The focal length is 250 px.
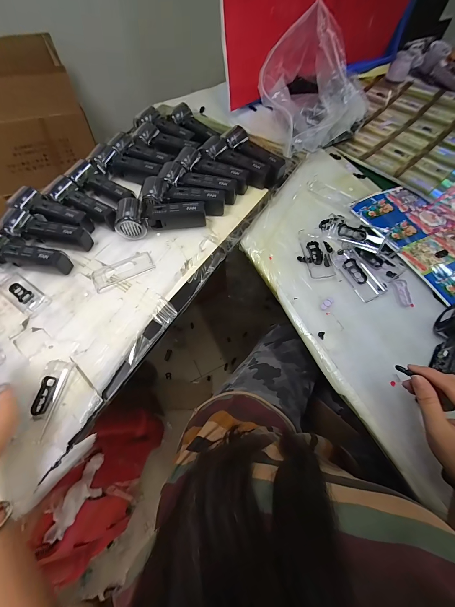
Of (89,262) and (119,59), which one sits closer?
(89,262)

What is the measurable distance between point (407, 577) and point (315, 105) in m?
0.780

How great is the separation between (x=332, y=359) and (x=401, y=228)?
0.318m

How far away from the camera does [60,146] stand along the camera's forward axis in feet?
4.001

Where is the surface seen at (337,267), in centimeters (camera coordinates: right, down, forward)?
(20.2, -6.6, 46.5)

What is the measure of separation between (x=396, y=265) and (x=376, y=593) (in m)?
0.443

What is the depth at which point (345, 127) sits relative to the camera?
1.941 ft

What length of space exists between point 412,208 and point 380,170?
0.439 feet

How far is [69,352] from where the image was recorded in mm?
392

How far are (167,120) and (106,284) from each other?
18.01 inches

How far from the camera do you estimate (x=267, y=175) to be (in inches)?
20.86

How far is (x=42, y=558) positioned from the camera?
0.538 metres

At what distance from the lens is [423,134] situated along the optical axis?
677 millimetres

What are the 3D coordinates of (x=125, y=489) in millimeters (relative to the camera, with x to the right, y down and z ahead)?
(-297, 543, 737)

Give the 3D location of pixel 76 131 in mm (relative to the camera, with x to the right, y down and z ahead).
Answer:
(-718, -815, 1196)

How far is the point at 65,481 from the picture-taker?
55.5 cm

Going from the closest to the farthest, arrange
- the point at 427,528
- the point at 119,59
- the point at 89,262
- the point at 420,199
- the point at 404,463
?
1. the point at 427,528
2. the point at 404,463
3. the point at 89,262
4. the point at 420,199
5. the point at 119,59

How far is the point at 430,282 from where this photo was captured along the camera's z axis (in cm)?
44.0

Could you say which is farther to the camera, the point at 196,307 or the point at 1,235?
the point at 196,307

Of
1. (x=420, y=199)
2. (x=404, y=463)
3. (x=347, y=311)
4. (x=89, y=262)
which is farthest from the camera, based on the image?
(x=420, y=199)

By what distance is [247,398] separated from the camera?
1.644 feet

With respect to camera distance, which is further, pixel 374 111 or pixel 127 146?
pixel 374 111

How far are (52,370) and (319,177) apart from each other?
2.084 feet
